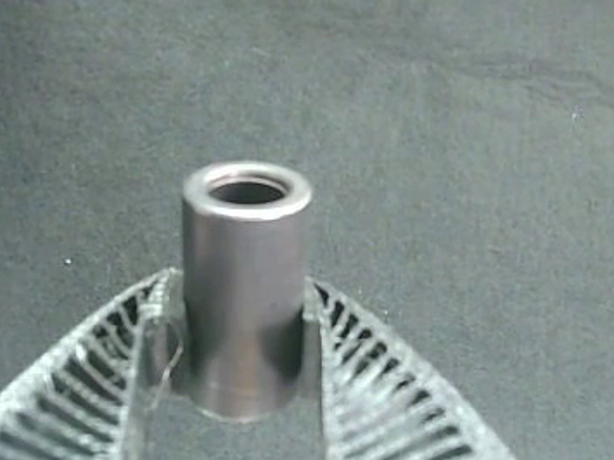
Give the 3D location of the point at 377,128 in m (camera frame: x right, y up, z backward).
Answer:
(0.026, 0.037, -0.289)

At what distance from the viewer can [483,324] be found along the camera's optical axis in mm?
283

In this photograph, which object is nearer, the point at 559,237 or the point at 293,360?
the point at 293,360

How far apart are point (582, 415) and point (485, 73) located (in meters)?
0.131

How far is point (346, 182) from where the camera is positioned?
0.280m

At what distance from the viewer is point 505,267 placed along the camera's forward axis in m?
0.292

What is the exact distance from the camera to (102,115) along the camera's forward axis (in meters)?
0.258

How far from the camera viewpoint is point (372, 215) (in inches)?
11.01

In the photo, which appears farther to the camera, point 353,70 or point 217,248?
point 353,70

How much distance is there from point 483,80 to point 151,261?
0.491 feet

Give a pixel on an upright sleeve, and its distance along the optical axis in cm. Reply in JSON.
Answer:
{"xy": [246, 256], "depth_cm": 11.8}

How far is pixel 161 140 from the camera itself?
0.859 ft

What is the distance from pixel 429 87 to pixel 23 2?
5.96 inches

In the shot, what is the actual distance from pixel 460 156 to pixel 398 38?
51 millimetres

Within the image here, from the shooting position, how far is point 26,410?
96mm

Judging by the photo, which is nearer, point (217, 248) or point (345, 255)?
point (217, 248)

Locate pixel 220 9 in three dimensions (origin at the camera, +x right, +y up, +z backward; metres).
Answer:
(-0.031, 0.081, -0.281)

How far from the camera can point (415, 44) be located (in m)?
0.305
